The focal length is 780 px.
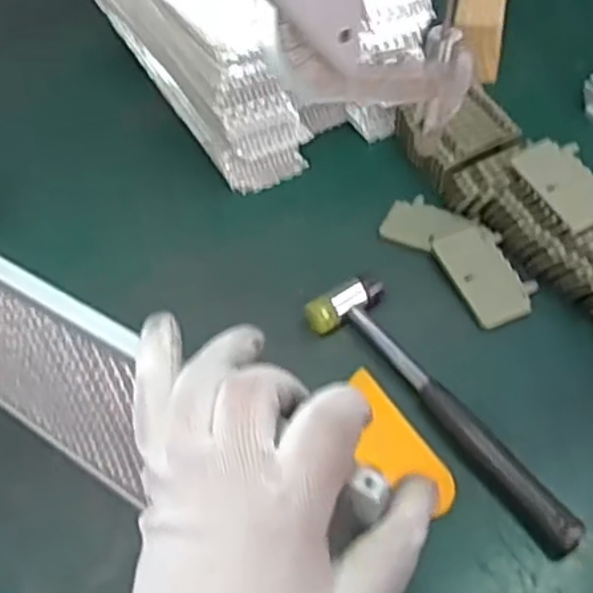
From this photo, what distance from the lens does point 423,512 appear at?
0.991ft

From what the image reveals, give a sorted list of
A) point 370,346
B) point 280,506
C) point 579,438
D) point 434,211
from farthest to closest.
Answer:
point 434,211 → point 370,346 → point 579,438 → point 280,506

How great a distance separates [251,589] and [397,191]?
0.444 metres

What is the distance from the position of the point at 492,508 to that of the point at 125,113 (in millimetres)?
543

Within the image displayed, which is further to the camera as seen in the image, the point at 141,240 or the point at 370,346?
the point at 141,240

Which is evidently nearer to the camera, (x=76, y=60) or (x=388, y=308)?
(x=388, y=308)

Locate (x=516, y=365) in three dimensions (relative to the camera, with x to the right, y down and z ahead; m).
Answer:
(0.157, 0.048, 0.548)

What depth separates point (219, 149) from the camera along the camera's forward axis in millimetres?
661

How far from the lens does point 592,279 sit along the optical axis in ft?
1.793

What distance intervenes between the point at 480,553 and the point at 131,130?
1.727 ft

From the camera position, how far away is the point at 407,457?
1.679ft

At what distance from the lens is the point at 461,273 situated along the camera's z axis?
1.951 ft

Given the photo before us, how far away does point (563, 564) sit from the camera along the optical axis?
464 mm

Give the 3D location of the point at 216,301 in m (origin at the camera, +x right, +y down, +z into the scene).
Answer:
(-0.060, 0.003, 0.603)

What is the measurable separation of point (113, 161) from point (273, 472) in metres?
0.524

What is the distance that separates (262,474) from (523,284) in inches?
14.07

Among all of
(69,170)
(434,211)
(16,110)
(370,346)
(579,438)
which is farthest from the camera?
(16,110)

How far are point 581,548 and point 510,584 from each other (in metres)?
0.051

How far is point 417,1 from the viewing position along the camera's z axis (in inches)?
24.80

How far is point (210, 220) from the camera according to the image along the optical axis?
2.166 feet

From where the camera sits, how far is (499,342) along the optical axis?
0.563m

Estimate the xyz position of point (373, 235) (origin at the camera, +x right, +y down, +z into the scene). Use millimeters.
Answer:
(64, -51, 635)

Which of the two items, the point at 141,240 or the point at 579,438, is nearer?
the point at 579,438
